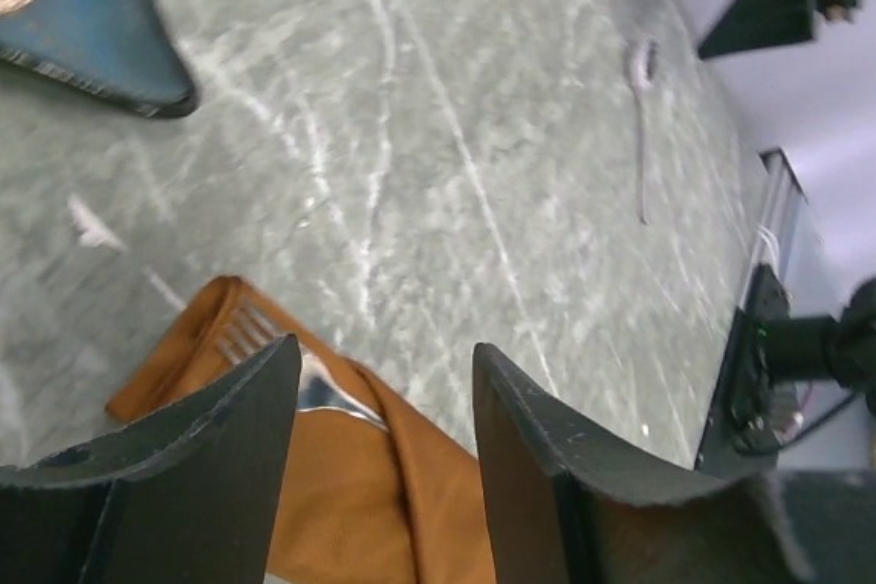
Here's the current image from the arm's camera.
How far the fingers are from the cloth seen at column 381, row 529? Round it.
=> Around 14 centimetres.
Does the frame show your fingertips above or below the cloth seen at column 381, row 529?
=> Above.
